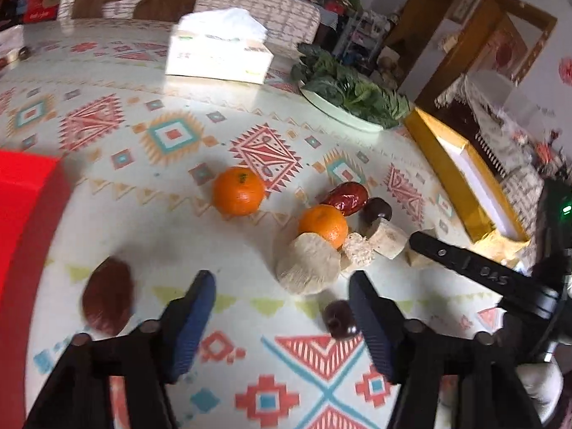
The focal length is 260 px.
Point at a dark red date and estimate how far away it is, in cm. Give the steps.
Position in the image: (347, 199)
Edges: (332, 189), (363, 206)
Size in pixels = √((363 - 332)² + (206 - 189)²) = 35 px
Real size ≈ 3.1 cm
Distance from the camera = focal length · real size / size in pixels = 260 · 3.1 / 35 = 23.0 cm
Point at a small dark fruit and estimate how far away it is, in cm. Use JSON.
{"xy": [338, 319], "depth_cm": 14.6}
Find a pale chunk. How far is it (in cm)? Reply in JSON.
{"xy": [309, 266], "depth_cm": 14.8}
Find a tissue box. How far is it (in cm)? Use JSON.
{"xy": [221, 51], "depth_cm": 27.9}
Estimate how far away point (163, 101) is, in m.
0.25
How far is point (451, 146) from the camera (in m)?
0.54
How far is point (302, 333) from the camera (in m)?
0.15
